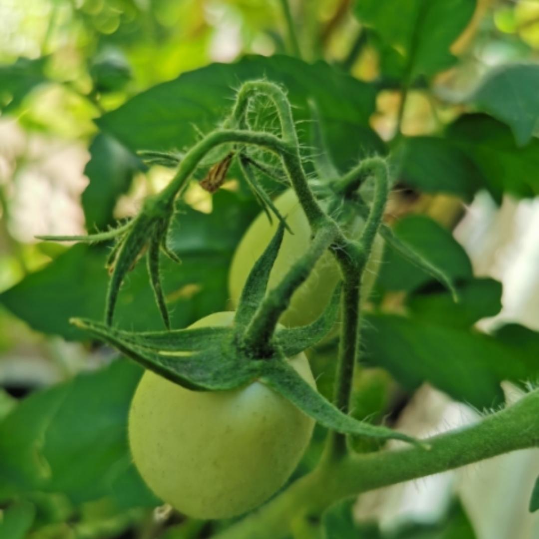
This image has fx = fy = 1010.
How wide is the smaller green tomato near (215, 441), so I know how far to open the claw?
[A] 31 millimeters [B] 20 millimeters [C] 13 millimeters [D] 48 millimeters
A

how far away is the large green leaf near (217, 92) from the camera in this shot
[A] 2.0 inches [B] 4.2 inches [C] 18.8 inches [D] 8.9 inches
D

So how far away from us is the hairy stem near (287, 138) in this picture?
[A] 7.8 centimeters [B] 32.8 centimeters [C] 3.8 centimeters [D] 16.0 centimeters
D

